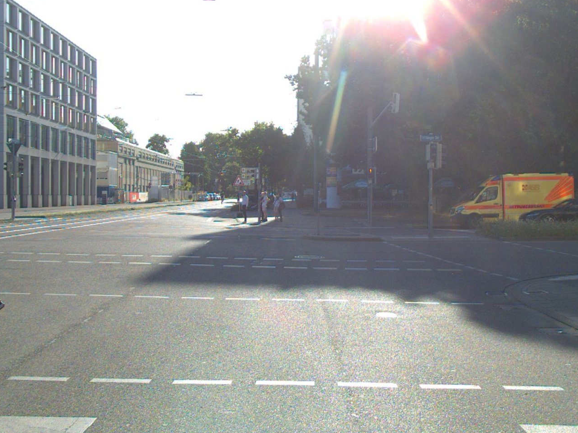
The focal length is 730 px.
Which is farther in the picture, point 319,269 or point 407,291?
point 319,269

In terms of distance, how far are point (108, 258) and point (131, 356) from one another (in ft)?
34.9

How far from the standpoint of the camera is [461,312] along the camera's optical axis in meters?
10.3

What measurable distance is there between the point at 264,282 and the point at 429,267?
16.0 ft

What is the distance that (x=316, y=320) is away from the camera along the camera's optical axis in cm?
935

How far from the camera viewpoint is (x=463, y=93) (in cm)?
4288

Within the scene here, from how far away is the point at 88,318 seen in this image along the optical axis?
364 inches

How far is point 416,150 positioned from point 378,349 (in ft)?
120

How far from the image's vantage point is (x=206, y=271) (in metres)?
15.2

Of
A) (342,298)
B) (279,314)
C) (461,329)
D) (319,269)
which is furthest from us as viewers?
(319,269)

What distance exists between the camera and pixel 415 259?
18.2 metres

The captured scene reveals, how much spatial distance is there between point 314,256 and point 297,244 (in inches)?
138

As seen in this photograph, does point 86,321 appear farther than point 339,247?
No

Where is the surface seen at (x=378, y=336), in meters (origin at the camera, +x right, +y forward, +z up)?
(1.04, 8.51, -1.33)

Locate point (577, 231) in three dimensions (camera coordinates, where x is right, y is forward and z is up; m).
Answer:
(9.73, 24.37, -0.50)

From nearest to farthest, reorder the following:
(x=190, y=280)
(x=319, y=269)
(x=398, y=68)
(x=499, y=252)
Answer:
(x=190, y=280)
(x=319, y=269)
(x=499, y=252)
(x=398, y=68)

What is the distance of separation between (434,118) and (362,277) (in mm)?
29322

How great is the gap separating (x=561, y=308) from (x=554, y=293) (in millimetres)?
1411

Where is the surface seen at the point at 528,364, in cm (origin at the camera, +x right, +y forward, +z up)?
(232, 707, -137)

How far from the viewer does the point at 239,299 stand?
1119 centimetres

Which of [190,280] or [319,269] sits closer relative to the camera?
[190,280]

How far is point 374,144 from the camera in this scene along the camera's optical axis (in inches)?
1639

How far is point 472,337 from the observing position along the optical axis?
8.41m
